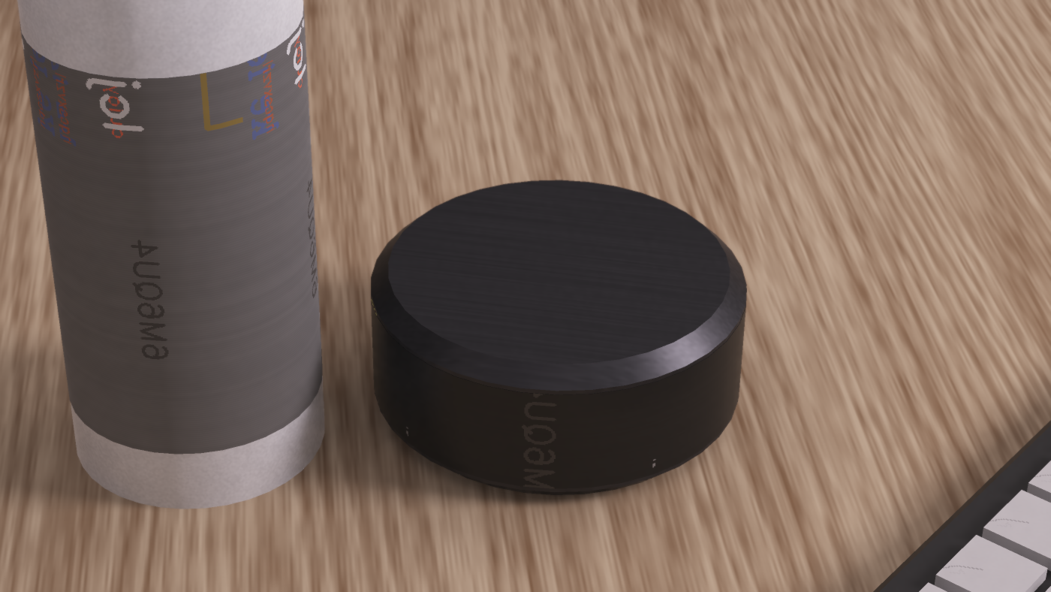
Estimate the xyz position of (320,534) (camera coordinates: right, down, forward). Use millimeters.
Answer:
(-44, 51, 455)

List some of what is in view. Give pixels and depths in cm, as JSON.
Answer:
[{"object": "can", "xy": [557, 336], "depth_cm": 45.6}]

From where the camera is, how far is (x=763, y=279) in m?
0.541

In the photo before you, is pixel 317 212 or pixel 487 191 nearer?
pixel 487 191

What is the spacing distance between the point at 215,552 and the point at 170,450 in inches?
0.94

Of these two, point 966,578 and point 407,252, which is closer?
point 966,578

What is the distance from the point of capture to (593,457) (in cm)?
45.7

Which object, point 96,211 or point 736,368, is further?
point 736,368

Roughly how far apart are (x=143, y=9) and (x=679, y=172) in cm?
22.2

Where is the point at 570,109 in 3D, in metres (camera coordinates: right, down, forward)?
(0.013, -0.054, 0.616)

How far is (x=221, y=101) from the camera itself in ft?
1.350

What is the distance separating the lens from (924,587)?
417 millimetres

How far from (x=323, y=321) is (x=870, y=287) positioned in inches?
5.42

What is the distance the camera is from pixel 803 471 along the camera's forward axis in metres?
0.475

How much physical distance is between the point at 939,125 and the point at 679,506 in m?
0.193

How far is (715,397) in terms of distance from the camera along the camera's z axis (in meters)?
0.469

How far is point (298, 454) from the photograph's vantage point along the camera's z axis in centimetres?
47.0

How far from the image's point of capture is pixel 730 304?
47.0 centimetres
